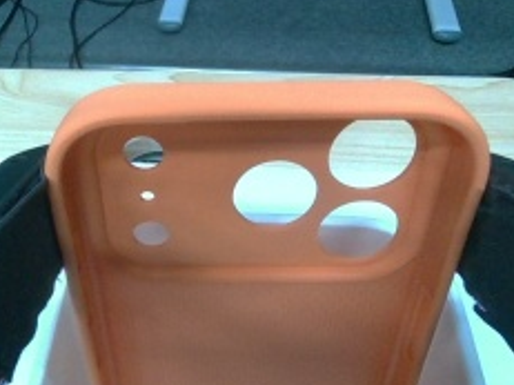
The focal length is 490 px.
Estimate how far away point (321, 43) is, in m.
1.334
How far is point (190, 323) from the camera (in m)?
0.108
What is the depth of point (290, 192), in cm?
24.9
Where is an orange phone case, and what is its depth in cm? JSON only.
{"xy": [243, 321], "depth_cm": 10.7}
